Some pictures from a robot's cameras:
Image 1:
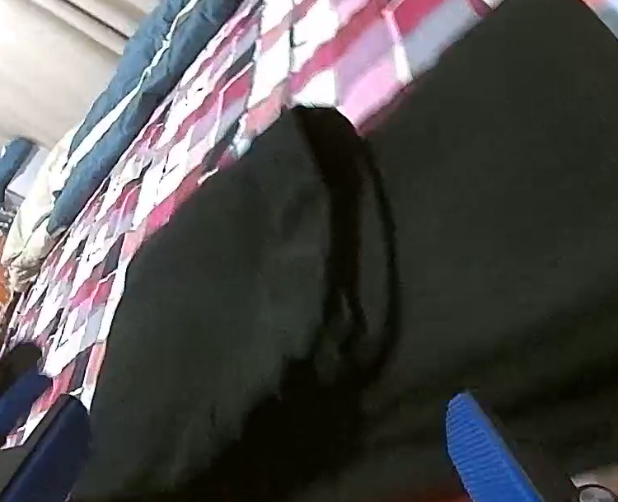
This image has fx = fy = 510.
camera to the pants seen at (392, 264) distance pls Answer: 0.182m
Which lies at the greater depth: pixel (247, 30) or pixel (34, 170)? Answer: pixel (34, 170)
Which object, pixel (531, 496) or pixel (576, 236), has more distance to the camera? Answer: pixel (576, 236)
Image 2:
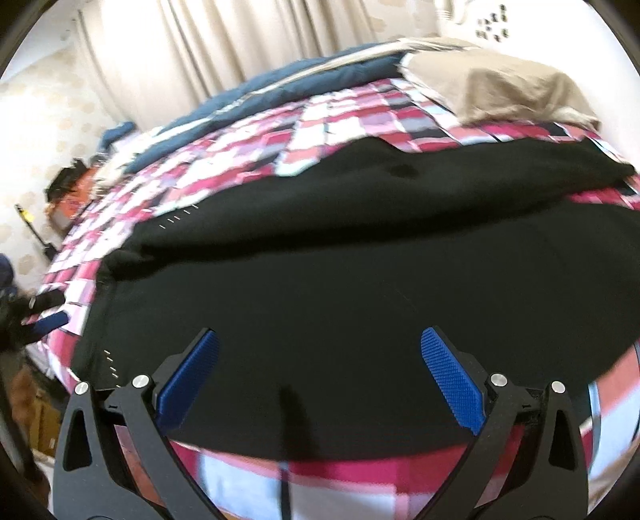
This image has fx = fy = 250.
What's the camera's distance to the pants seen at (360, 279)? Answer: 0.168m
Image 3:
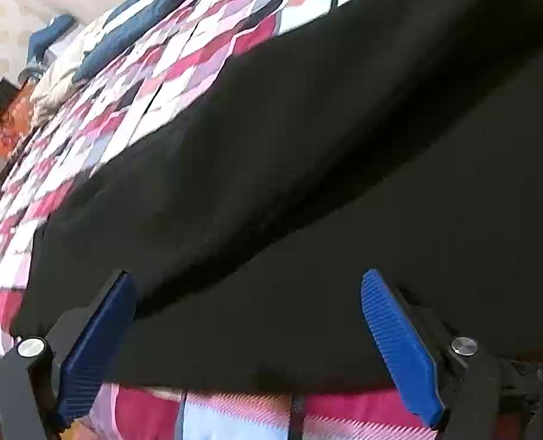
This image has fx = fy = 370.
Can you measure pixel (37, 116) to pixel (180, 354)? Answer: 1.520m
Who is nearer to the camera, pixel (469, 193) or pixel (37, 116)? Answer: pixel (469, 193)
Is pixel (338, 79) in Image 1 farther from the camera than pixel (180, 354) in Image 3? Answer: yes
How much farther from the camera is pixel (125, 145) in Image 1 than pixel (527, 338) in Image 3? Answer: 0.990m
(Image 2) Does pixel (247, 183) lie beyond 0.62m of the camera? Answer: no
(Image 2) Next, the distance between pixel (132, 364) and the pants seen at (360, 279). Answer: 0.222m
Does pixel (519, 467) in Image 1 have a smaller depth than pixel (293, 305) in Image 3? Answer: yes
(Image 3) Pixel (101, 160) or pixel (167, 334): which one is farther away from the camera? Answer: pixel (101, 160)
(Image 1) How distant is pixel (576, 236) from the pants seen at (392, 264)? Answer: 0.072m
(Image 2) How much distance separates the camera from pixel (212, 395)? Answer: 0.137m
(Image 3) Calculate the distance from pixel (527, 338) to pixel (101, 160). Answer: 0.471m
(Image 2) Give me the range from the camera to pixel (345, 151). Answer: 0.256m
